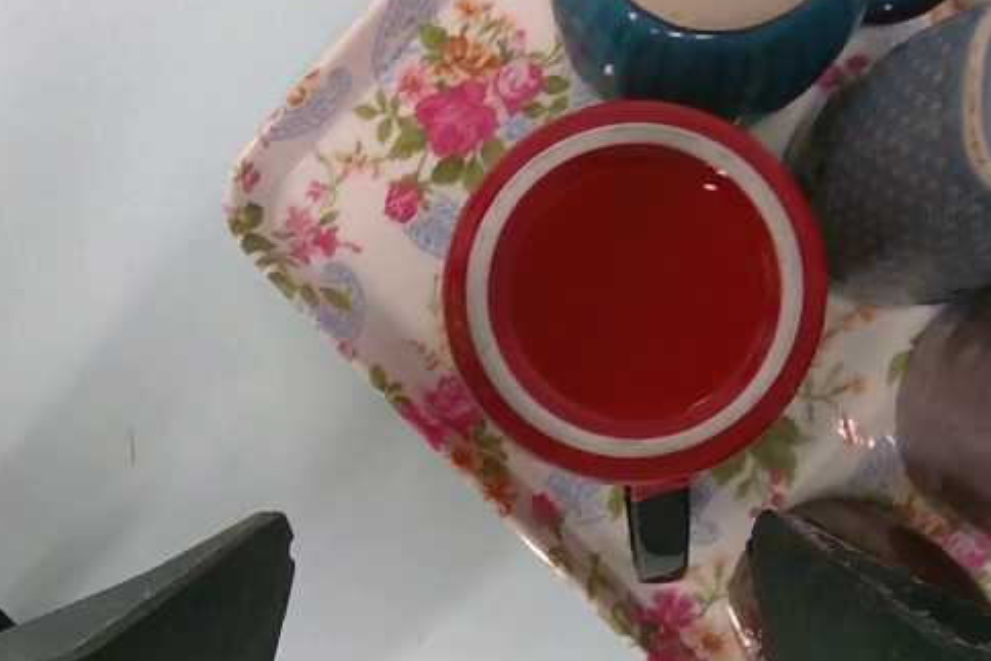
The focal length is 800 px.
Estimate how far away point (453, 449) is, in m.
0.25
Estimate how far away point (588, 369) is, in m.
0.17
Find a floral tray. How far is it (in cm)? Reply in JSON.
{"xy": [355, 179], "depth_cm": 25.7}
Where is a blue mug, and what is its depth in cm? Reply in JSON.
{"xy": [727, 31], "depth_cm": 18.4}
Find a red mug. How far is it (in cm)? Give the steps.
Location: (635, 287)
Opposite edges: (534, 454), (735, 128)
Span in the image = sqrt((735 - 534)^2 + (454 - 128)^2) = 383 px
Actual span ≈ 8.0 cm
Depth = focal length * actual span / span in the image = 800 * 8.0 / 383 = 16.7 cm
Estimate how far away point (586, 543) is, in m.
0.26
